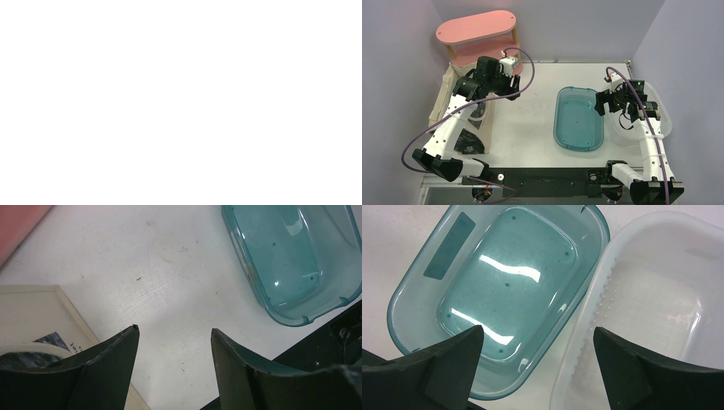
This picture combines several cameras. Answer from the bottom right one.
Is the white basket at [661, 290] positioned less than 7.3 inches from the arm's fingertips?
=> No.
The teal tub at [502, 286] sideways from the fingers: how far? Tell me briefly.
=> 2.9 inches left, roughly.
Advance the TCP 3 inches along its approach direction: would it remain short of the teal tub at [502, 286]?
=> Yes.
